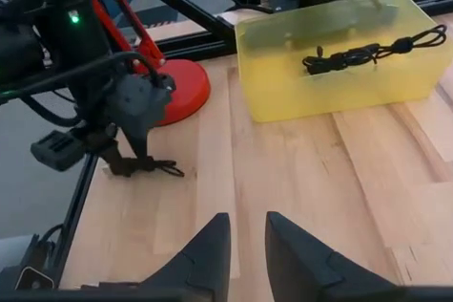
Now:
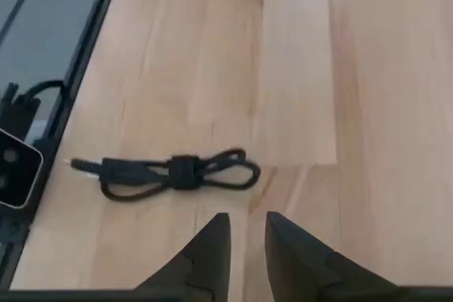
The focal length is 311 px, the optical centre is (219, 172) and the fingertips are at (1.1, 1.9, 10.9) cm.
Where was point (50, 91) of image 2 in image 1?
[55, 233]
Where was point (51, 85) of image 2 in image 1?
[56, 229]
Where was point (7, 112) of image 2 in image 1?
[33, 254]
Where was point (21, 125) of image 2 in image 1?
[40, 262]
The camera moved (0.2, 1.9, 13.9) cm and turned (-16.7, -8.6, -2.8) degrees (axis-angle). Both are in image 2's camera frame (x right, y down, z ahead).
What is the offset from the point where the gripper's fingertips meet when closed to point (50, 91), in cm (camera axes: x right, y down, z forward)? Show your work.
Same point in image 1: (55, 233)
Lens distortion: small
With the camera's turn undone = (55, 233) rotated by (16.7, 8.6, 2.8) degrees = (112, 134)
Parallax in x = 112 - 50 = 62 px
Pixels from centre = 112 - 219 = -107 px
Depth = (focal length · move right - pixels from centre · move ahead) / parallax = (311 · 0.2 - (-107) · 13.9) / 62 = (62.2 - (-1487.3)) / 62 = 1549.5 / 62 = 25.0 cm
Right of the camera = (x - centre x) · depth / focal length = (50 - 219) · 25.0 / 311 = -13.6 cm
Down from the camera = (y - centre y) · depth / focal length = (91 - 172) · 25.0 / 311 = -6.5 cm
Offset = (right, down, depth) - fingertips = (-13.6, -6.5, 25.0) - (1.1, 1.9, 10.9) = (-14.7, -8.4, 14.1) cm
Is that point where the fingertips would close? no
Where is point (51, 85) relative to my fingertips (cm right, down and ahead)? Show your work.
Same point in image 1: (56, 229)
Lens distortion: small
With the camera's turn undone = (56, 229) rotated by (16.7, 8.6, 2.8) degrees = (112, 130)
Parallax in x = 112 - 51 = 61 px
Pixels from centre = 112 - 219 = -107 px
Depth = (focal length · move right - pixels from centre · move ahead) / parallax = (311 · 0.2 - (-107) · 13.9) / 61 = (62.2 - (-1487.3)) / 61 = 1549.5 / 61 = 25.4 cm
Right of the camera ≈ -13.9 cm
Down from the camera ≈ -7.1 cm
Offset = (right, down, depth) - fingertips = (-13.9, -7.1, 25.4) - (1.1, 1.9, 10.9) = (-15.0, -9.0, 14.5) cm
Is that point where the fingertips would close? no
